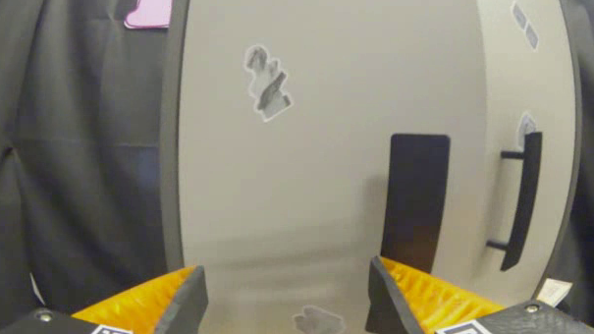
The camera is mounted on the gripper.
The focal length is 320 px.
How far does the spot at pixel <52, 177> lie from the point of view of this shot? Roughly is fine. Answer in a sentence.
Along the camera's viewing axis, the spot at pixel <52, 177> is 73 centimeters out.
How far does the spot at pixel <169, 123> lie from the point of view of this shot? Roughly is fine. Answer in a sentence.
Along the camera's viewing axis, the spot at pixel <169, 123> is 31 centimeters out.
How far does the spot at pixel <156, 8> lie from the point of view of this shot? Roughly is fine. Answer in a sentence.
Along the camera's viewing axis, the spot at pixel <156, 8> is 79 centimeters out.
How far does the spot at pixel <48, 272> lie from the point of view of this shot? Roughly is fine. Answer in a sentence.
Along the camera's viewing axis, the spot at pixel <48, 272> is 73 centimeters out.
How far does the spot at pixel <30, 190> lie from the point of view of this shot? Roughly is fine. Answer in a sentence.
Along the camera's viewing axis, the spot at pixel <30, 190> is 70 centimeters out.
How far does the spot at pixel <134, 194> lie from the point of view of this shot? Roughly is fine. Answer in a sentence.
Along the camera's viewing axis, the spot at pixel <134, 194> is 82 centimeters out.
